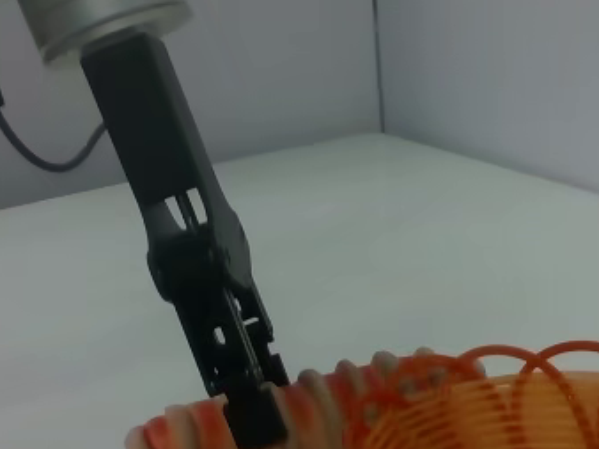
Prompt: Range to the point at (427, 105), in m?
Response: Looks like 0.956m.

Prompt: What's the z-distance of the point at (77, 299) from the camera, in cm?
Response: The depth is 66.3cm.

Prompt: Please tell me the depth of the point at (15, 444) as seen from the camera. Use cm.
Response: Roughly 48.3cm from the viewpoint.

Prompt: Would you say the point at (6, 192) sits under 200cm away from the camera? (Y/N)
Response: Y

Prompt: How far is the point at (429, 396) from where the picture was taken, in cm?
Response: The point at (429, 396) sits about 39.4cm away.

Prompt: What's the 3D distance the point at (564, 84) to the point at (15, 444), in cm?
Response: Close to 47.9cm.

